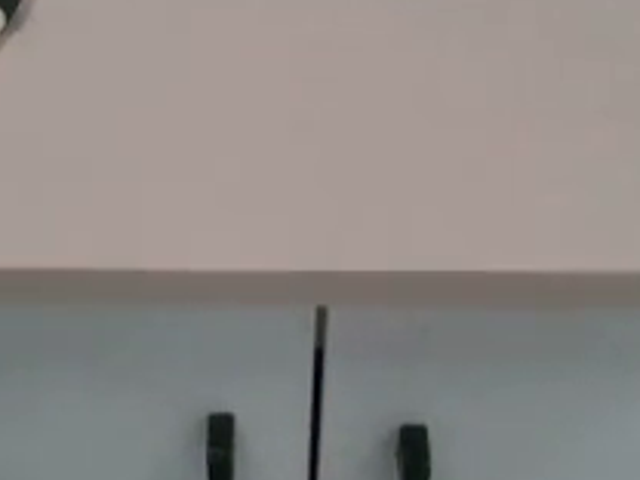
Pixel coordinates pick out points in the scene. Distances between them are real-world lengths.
Input: How far is the spot at pixel column 610, row 318 to the spot at pixel column 460, row 269?
Output: 71 millimetres
Input: what is distance of the spot at pixel column 521, row 447 to the camera
Output: 447 millimetres
Input: How much distance lies between the spot at pixel column 124, row 183 and the spot at pixel column 453, row 241, point to point?
Output: 128 millimetres
